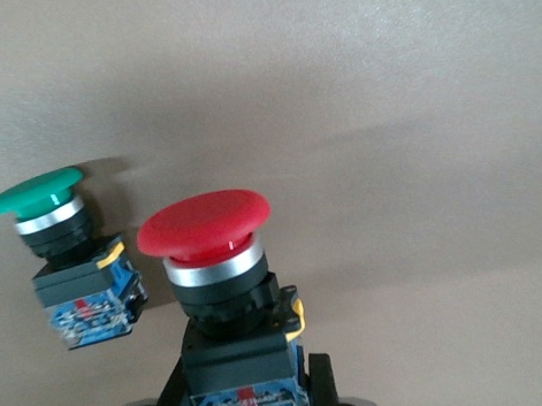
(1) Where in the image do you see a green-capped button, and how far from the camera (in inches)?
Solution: (40, 197), 7.6 inches
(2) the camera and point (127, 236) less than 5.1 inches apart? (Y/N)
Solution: N
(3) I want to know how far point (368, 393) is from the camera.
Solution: Around 9.8 inches.
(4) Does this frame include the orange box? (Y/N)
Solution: N
